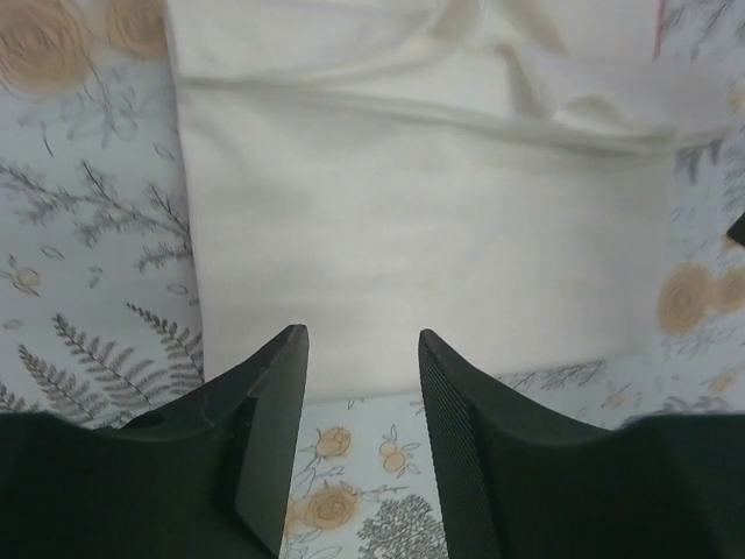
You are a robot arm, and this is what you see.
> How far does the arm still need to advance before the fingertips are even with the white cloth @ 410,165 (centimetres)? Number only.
9.3
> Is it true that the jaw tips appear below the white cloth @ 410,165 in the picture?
yes
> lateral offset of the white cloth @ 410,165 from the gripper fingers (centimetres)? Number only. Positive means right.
2.2
